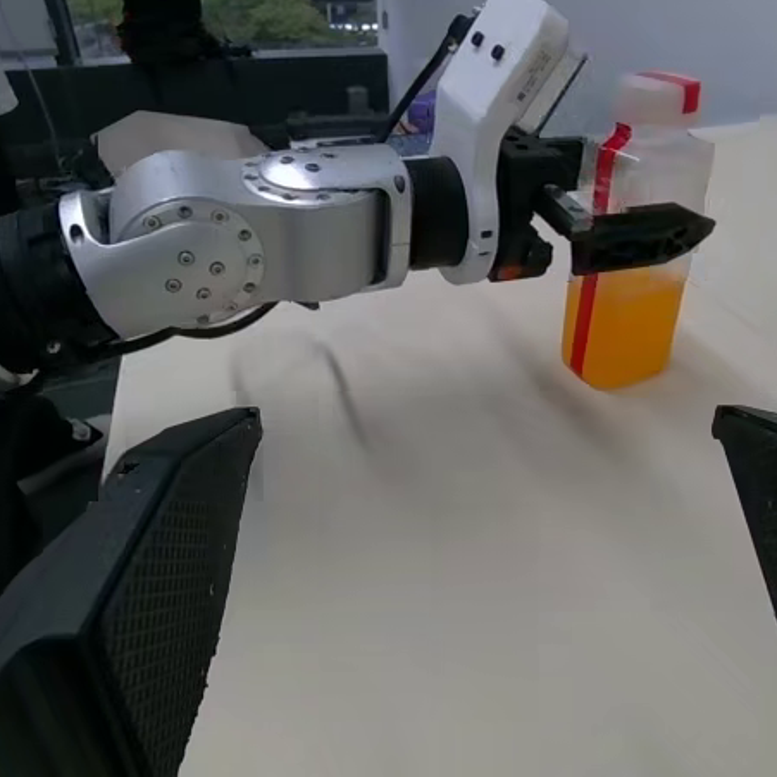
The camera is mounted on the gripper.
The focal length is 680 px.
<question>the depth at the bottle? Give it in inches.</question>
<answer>Roughly 14.4 in</answer>
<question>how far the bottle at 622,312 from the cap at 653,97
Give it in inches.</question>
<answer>Roughly 4.3 in</answer>
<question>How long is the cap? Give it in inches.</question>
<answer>Roughly 1.6 in</answer>
